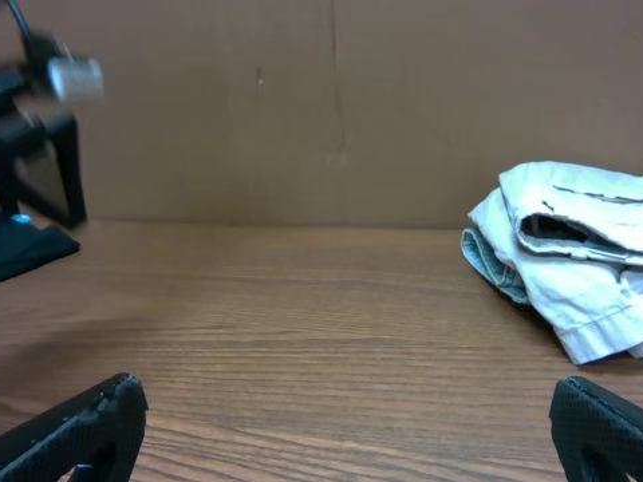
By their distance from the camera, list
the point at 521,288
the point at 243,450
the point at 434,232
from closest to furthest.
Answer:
the point at 243,450
the point at 521,288
the point at 434,232

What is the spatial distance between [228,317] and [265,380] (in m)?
0.110

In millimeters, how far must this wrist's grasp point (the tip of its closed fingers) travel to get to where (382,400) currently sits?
263

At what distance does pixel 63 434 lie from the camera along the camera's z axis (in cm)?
7.2

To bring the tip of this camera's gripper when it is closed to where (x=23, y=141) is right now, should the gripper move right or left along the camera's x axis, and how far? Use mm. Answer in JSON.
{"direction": "left", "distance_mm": 183}

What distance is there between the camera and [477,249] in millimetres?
516

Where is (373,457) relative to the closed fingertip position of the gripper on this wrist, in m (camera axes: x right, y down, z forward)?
(0.030, 0.113, 0.198)

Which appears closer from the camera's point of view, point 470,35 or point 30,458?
point 30,458

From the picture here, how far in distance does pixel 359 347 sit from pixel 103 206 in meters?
0.547

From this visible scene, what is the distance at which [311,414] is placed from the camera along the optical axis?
0.332 metres

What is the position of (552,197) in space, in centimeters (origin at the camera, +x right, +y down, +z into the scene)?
(22.2, -4.2, 40.3)

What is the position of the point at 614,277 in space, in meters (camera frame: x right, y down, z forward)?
(0.239, 0.030, 0.339)

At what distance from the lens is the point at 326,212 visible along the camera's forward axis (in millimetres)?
648

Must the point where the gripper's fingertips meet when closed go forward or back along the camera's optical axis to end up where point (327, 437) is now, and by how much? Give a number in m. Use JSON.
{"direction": "forward", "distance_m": 0.218}

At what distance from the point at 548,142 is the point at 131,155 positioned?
591mm

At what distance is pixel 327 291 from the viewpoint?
0.492m

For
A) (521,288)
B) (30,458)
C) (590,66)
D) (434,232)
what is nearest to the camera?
(30,458)

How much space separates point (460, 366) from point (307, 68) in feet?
1.299

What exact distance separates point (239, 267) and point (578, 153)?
1.483ft

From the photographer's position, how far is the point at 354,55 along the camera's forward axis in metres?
0.527

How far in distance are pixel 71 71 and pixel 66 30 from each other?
0.346 metres

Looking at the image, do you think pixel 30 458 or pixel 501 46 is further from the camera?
pixel 501 46

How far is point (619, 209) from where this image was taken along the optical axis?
0.391 m

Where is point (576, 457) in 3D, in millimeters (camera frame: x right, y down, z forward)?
(51, 43, 83)

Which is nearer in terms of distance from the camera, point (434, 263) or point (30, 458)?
point (30, 458)

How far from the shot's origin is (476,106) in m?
0.525

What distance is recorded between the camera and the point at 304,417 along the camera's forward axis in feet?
1.087
